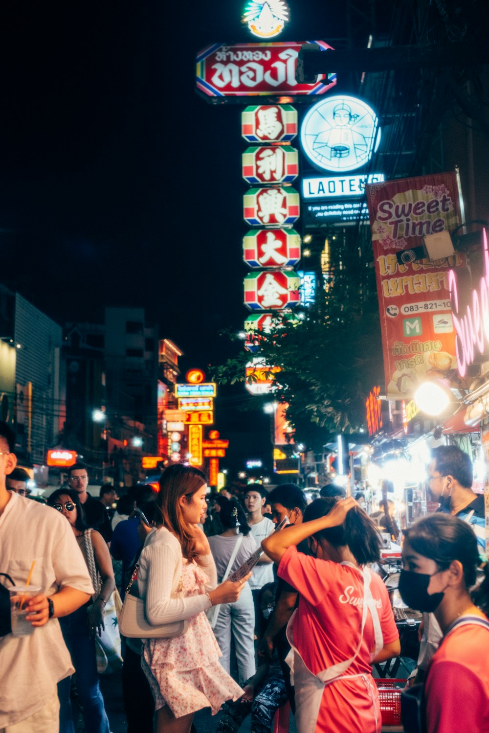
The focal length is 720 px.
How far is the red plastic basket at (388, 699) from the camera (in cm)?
397.1
